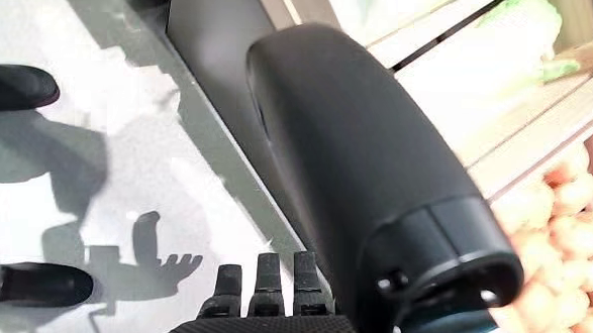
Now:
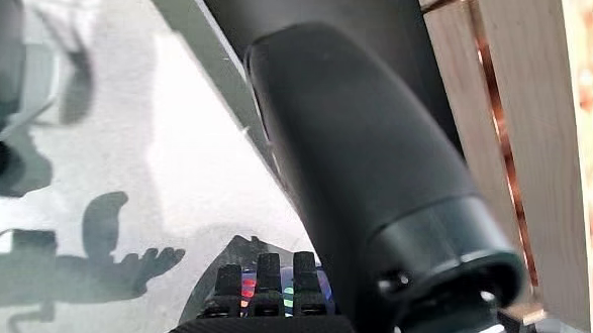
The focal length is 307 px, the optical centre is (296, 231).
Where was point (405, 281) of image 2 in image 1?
on the gripper
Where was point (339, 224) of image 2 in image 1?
on the gripper
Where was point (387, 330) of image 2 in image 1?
on the gripper
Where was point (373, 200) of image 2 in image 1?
on the gripper
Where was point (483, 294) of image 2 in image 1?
on the gripper
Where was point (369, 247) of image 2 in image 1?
on the gripper
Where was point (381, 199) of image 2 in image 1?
on the gripper
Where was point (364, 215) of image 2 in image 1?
on the gripper
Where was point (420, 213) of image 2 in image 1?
on the gripper
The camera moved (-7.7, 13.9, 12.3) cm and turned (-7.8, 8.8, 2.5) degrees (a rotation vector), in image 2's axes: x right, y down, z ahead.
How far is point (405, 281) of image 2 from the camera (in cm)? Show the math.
In image 1: it moves with the camera, so can't triangulate
Depth ≈ 5.0 cm
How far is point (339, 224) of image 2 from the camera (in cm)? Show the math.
In image 1: it moves with the camera, so can't triangulate
Depth ≈ 5.6 cm
